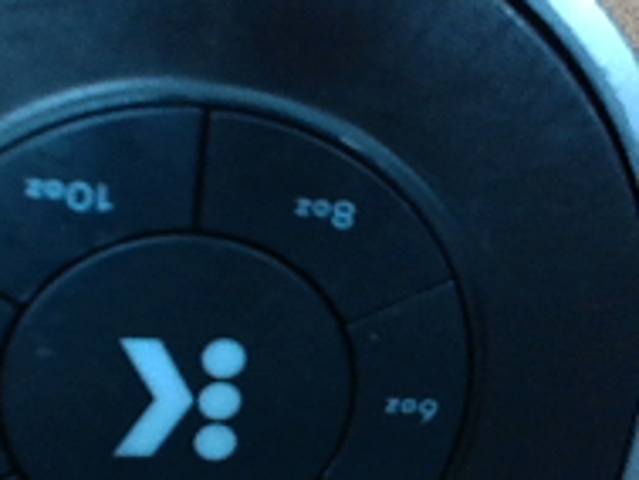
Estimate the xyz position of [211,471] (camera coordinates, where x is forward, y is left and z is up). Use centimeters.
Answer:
(11.5, 1.2, -2.6)

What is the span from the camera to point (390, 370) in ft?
0.377

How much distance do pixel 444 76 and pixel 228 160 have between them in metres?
0.023

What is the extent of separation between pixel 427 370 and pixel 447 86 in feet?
0.103

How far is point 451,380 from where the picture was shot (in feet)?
0.382

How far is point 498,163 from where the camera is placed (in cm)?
11.0

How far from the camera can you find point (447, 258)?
112 millimetres

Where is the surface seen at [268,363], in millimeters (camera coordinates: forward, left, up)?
(112, 6, -13)

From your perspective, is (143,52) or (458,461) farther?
(458,461)

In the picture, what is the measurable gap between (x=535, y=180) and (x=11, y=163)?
54mm

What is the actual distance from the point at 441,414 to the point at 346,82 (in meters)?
0.040

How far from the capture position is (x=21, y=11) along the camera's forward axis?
0.097 metres

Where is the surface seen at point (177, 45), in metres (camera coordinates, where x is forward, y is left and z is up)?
(0.100, 0.014, 0.019)

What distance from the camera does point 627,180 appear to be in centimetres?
11.3

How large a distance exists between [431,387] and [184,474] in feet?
0.097

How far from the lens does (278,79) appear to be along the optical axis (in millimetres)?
103

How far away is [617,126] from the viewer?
0.111 metres

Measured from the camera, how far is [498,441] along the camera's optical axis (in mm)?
121

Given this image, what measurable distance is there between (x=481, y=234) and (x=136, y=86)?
0.130 feet
